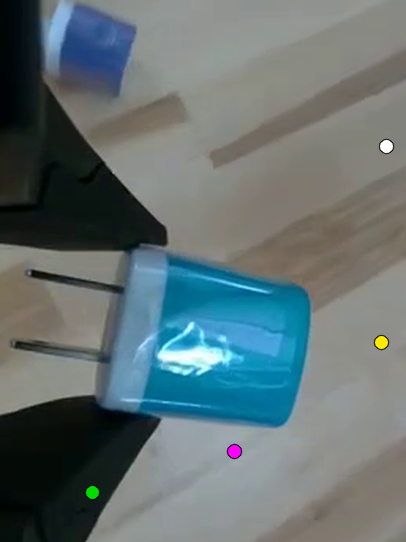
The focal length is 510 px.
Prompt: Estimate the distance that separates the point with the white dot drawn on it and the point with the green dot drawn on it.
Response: 10.1 inches.

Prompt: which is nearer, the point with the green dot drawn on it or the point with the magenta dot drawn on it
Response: The point with the green dot drawn on it.

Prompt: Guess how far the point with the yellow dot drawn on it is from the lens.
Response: 10.8 inches.

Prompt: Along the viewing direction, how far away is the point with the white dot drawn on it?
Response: 11.0 inches.

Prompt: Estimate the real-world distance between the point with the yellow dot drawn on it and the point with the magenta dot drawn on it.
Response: 3.9 inches.

